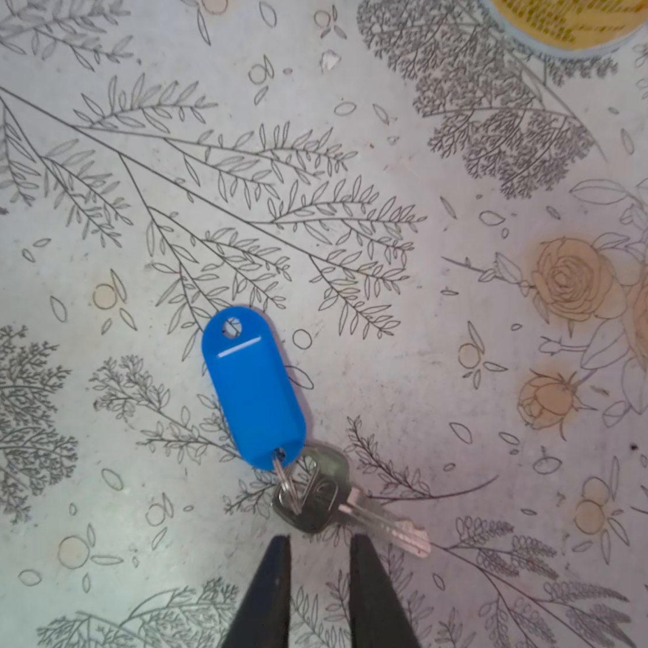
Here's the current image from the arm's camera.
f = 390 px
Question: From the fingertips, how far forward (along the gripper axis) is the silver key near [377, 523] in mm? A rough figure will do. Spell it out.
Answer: Twenty-four millimetres

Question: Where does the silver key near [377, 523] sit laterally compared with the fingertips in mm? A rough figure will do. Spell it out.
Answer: Nineteen millimetres to the right

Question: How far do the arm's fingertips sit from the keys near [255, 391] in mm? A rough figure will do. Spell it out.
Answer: Forty-seven millimetres

